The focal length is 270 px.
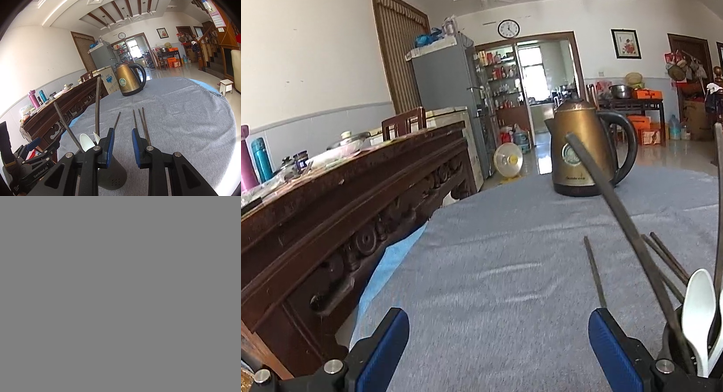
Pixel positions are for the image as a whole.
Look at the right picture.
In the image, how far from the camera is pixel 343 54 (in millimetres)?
1759

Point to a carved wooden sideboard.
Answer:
[322, 237]

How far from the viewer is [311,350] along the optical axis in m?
0.277

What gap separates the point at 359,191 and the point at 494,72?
181.03 inches

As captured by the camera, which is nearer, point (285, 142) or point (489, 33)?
point (285, 142)

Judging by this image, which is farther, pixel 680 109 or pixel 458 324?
pixel 680 109

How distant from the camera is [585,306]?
0.275 m

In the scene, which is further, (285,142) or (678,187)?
(285,142)

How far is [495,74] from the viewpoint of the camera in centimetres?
448.1

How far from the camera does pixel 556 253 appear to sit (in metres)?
0.393

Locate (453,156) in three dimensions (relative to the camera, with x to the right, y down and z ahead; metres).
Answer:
(-0.099, -0.140, 0.940)

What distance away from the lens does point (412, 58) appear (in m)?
2.860

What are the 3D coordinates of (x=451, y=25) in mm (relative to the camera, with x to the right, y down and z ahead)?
(-371, -2023, 2703)

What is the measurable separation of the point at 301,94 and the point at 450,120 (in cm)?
116.8

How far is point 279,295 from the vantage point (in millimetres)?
255

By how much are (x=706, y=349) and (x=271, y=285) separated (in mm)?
425

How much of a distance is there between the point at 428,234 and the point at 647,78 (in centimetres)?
497.2

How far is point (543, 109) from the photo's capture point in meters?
4.772
